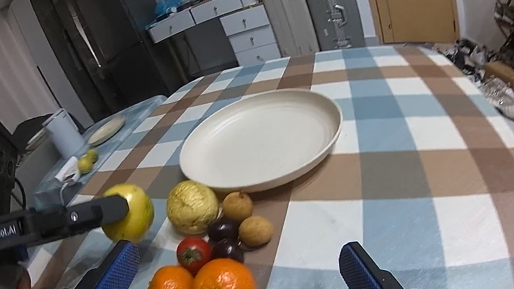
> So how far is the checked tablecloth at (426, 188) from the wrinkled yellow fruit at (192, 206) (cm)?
distance from the checked tablecloth at (426, 188) to the wrinkled yellow fruit at (192, 206) is roughly 21.1 cm
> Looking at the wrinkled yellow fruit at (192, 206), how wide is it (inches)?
A gripper closing on the wrinkled yellow fruit at (192, 206) needs an opening of about 1.9 in.
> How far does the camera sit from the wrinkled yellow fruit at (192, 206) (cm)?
From where the picture was taken, the wrinkled yellow fruit at (192, 206) is about 20.7 cm away.
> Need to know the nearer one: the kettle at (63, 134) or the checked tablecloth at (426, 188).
Between the checked tablecloth at (426, 188) and the kettle at (63, 134), the nearer to the camera turns out to be the checked tablecloth.
